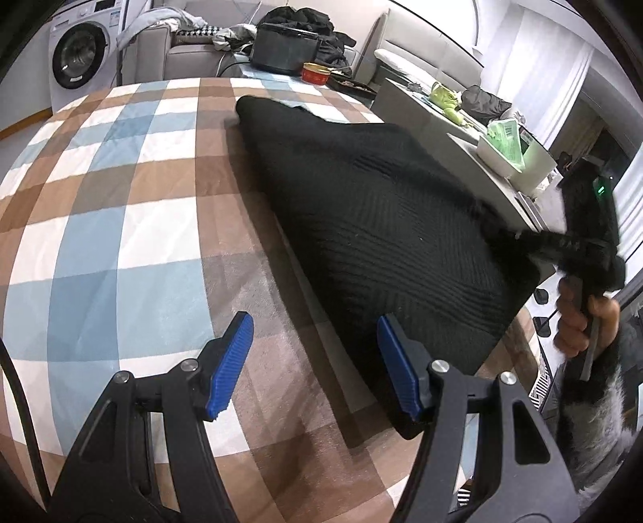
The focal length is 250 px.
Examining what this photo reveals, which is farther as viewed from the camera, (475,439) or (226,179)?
(226,179)

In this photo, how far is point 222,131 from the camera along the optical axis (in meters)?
0.291

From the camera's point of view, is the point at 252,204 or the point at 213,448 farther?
the point at 252,204

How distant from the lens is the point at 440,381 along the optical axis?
67 mm

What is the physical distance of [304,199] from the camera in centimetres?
18.4

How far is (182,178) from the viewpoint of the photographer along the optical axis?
8.61 inches

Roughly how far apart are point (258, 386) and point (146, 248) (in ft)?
0.440

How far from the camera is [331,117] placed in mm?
414

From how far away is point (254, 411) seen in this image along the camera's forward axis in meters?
0.126

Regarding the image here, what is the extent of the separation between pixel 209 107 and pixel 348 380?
42.1 centimetres

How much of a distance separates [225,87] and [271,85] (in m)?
0.121

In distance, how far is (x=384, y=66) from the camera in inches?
82.76

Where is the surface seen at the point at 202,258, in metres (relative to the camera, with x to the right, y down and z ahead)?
(-0.086, 0.003, 0.177)

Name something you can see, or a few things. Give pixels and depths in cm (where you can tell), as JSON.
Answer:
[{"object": "washing machine", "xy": [80, 52]}, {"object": "grey counter", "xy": [461, 132], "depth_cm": 69.4}, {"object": "black knit garment", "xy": [374, 209]}, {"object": "red tin", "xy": [315, 73], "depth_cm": 92.0}, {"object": "checked tablecloth", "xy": [121, 193], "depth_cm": 18.4}, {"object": "dark box", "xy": [283, 50], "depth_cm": 85.2}]

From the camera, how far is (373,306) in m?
0.139

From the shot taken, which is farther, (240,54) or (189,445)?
(240,54)

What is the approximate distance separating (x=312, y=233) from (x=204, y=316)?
0.092m

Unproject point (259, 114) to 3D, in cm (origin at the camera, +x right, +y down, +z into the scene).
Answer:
(-6.7, -16.8, 26.0)
